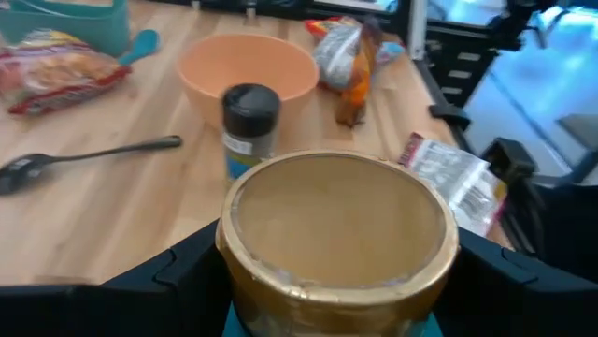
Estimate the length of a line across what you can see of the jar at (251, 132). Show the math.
Actual size ≈ 3.8 cm
Edge pixels: (223, 132), (274, 132)
Size in the image = 274 - 223 = 51 px
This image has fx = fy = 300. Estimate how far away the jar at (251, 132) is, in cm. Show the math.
Distance = focal length · actual size / size in the image = 300 · 3.8 / 51 = 22.4 cm
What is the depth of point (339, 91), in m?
0.429
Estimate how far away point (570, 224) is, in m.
0.534
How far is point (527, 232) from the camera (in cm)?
29.9
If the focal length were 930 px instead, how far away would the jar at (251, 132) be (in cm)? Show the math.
Distance = focal length · actual size / size in the image = 930 · 3.8 / 51 = 69.3 cm
